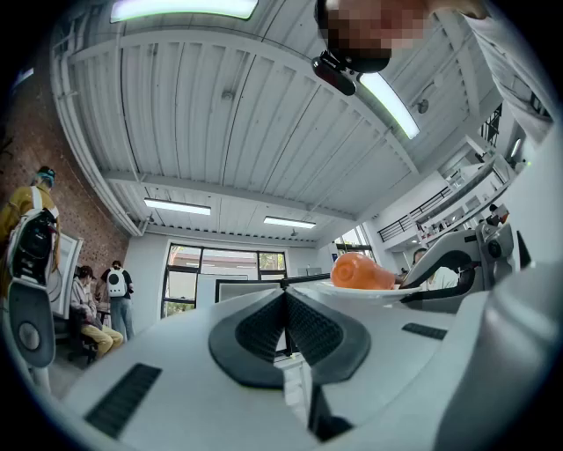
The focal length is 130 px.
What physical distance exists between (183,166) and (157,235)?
105.46 inches

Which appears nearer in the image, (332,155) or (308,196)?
(332,155)

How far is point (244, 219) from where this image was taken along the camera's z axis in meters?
3.177

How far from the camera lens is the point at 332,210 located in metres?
3.111

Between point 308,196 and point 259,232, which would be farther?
point 259,232

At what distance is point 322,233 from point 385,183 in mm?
2582

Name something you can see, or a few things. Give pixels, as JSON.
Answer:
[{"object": "plate", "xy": [378, 292]}]

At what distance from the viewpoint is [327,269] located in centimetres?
486.1

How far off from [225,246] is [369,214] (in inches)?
163.73

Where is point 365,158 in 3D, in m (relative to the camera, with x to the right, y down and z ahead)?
(1.413, -1.134, 1.896)

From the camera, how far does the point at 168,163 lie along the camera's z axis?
1.538 m

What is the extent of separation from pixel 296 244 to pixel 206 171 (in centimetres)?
359.7

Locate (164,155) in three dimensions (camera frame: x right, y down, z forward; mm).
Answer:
(-1686, -1005, 1418)

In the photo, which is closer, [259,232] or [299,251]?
[259,232]

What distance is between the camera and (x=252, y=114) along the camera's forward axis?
4.146 feet

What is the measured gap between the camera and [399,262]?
7081 millimetres

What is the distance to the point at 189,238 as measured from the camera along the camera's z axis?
332.3 centimetres

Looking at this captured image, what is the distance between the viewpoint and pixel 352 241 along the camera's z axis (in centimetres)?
665.5
